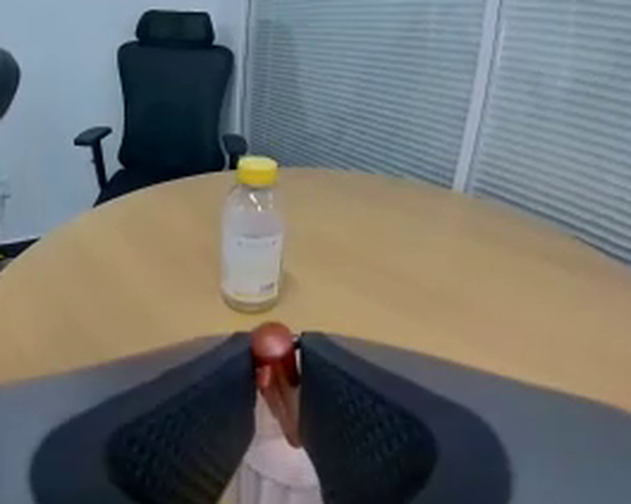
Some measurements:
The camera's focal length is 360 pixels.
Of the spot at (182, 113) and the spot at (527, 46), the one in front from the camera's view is the spot at (527, 46).
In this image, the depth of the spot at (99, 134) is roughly 1221 millimeters.
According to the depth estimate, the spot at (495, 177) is 823 millimeters from the camera.
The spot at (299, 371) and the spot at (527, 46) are 855 millimeters apart.
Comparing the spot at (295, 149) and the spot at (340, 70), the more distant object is the spot at (295, 149).
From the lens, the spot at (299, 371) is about 111 millimeters away.
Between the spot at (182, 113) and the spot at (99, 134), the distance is 400 millimeters.
